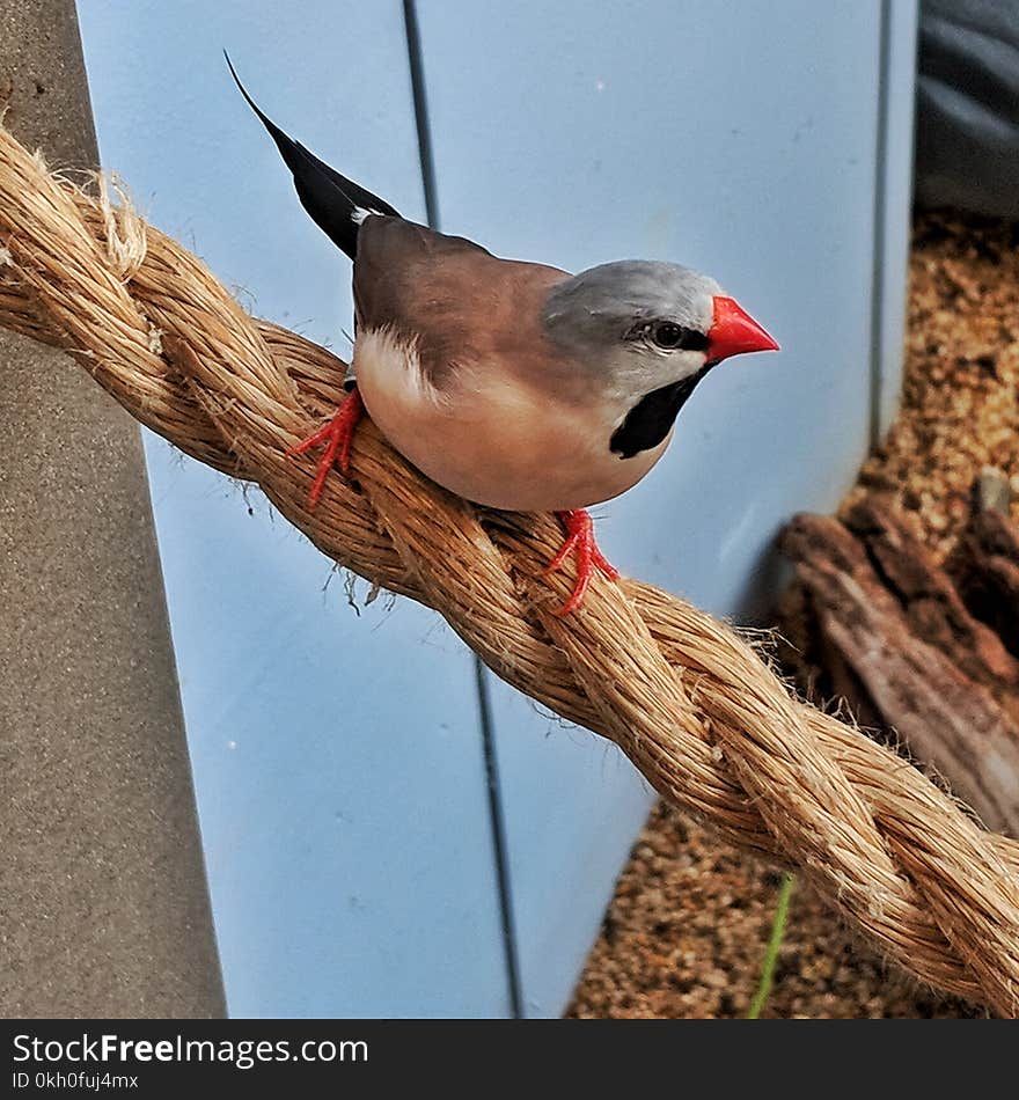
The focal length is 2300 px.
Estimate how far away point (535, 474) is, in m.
0.34
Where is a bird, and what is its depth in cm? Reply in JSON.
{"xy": [511, 361], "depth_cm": 34.5}
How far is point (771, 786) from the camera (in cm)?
32.9
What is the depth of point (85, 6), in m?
0.39
